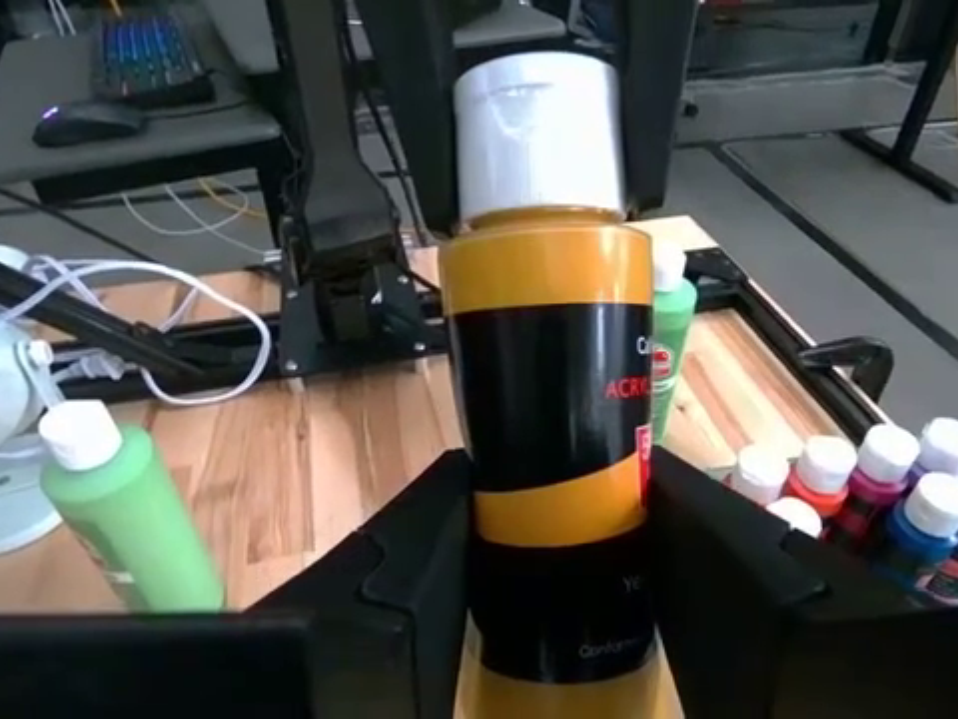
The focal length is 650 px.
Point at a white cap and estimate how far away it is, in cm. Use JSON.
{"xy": [80, 436], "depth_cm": 28.8}
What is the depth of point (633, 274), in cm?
9.3
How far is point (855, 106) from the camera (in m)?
3.383
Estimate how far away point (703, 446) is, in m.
0.496
